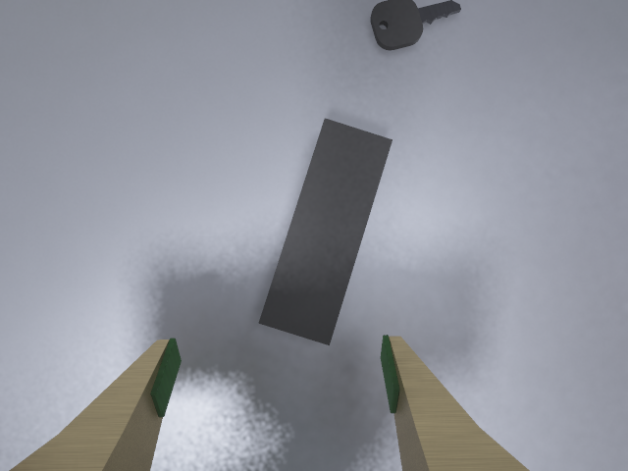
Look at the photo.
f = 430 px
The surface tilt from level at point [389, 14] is 0°.
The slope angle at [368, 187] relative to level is 0°.
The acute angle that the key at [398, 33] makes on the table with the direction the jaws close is 14°.
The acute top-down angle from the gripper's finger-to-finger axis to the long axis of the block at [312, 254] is 72°.
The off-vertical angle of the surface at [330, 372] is 90°.
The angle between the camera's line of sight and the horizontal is 85°.
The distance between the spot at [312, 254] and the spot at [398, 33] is 4.1 inches.
